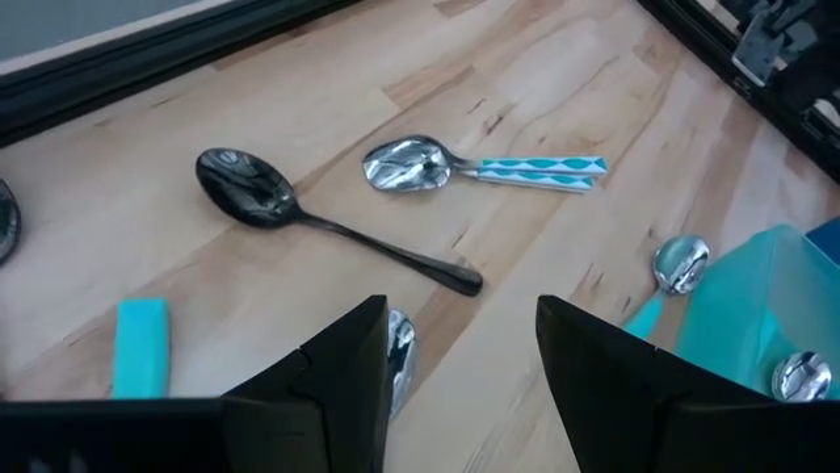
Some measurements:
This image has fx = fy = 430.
1. To reach the black spoon at (246, 185) from the image centre, should the gripper move towards or away from the image's left edge?
A) away from B) towards
B
2. If a tracker's offset is estimated x minus true x (rightward positive), and it put the estimate on the dark spoon at (9, 212) when the truth was the black spoon at (246, 185), is the offset negative or positive?
A) negative B) positive
A
3. Cutting away the image from the bottom up, is the shiny silver spoon at (400, 327) gone before the black spoon at (246, 185)?
A) yes B) no
A
4. Which side of the dark spoon at (9, 212) needs a block so the shiny silver spoon at (400, 327) can't slide sideways into it, right or left, from the camera's view?
A) right B) left
A
